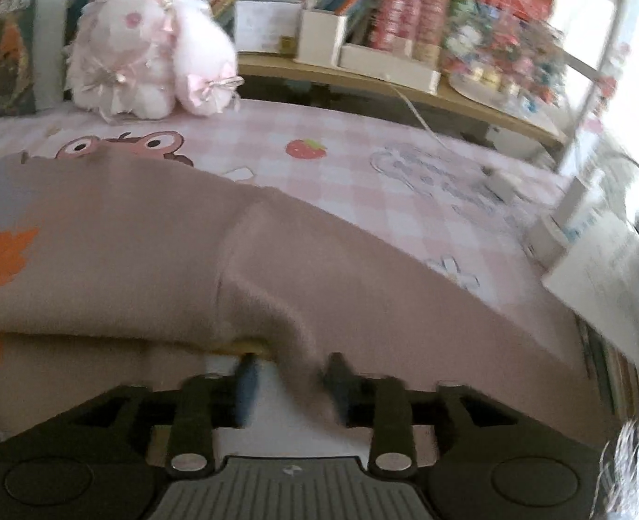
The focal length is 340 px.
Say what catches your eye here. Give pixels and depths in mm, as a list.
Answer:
- pink checked bench cover (348, 153): 330 mm
- pink plush toy (147, 46): 276 mm

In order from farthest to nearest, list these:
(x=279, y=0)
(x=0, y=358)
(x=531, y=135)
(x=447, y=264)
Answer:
(x=531, y=135) > (x=279, y=0) > (x=447, y=264) > (x=0, y=358)

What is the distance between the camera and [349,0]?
13.60 inches

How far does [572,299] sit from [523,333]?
4.2 centimetres

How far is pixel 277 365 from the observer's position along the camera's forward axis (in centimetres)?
16.4

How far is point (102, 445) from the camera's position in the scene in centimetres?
5.0

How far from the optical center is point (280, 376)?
163 mm

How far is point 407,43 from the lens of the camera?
381 millimetres

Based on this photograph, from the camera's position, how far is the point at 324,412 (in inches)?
6.22

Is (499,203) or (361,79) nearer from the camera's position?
(499,203)

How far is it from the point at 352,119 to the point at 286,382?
1.075 feet

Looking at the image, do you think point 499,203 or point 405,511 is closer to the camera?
point 405,511

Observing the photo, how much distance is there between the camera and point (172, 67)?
0.974ft

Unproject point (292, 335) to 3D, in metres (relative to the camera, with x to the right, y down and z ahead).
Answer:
(-0.013, 0.035, 0.161)

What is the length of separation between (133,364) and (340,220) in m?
0.157

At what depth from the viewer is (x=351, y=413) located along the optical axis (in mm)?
85

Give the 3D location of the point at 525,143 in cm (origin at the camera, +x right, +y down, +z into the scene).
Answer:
(41.6, -23.6, 58.4)
